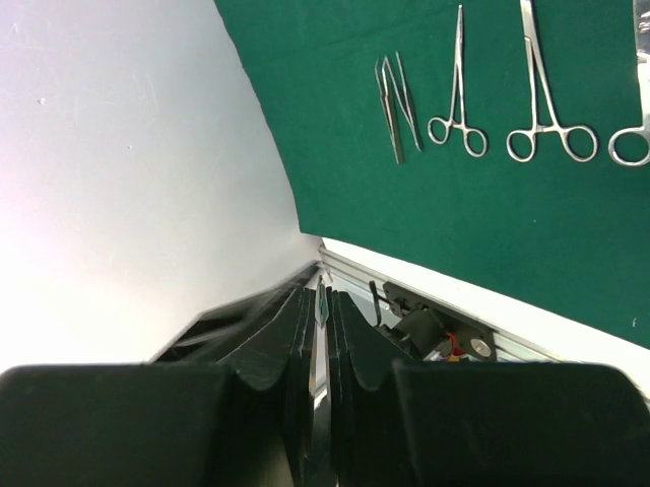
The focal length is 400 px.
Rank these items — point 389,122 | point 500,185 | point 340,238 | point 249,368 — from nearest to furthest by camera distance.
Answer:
1. point 249,368
2. point 500,185
3. point 389,122
4. point 340,238

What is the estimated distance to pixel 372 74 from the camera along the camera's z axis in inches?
16.64

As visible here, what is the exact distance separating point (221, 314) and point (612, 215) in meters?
0.30

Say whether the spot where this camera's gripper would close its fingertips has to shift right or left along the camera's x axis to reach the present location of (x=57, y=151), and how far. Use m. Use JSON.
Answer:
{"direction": "left", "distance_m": 0.358}

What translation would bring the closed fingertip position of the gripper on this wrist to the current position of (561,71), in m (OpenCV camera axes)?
(0.169, -0.138, 0.126)

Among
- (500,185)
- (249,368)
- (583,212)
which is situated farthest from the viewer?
(500,185)

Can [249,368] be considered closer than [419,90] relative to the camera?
Yes

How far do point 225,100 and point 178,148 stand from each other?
0.362ft

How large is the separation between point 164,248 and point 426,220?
417 mm

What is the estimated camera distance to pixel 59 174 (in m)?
0.54

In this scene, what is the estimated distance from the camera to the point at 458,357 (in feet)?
1.92

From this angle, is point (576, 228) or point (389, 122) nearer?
point (576, 228)

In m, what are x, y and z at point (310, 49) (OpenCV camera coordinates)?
(-0.015, -0.232, 0.479)

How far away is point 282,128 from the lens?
64.5 cm

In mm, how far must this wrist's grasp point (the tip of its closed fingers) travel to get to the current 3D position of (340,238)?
551

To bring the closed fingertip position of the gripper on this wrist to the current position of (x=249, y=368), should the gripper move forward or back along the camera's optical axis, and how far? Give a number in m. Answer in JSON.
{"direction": "back", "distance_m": 0.075}

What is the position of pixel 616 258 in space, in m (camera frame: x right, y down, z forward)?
(0.236, 0.013, 0.318)

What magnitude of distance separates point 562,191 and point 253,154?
50.0 cm

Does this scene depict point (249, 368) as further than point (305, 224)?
No

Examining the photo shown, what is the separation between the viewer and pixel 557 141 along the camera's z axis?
305mm

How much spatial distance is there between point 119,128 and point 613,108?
1.909 ft

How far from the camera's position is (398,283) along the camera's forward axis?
0.63 meters

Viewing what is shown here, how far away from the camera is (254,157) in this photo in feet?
2.29

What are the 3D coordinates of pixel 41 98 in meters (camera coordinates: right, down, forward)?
(-0.367, -0.187, 0.515)

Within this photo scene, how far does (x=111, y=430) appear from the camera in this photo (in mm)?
30

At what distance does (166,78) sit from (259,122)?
0.531 ft

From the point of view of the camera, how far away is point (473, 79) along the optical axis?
0.33 metres
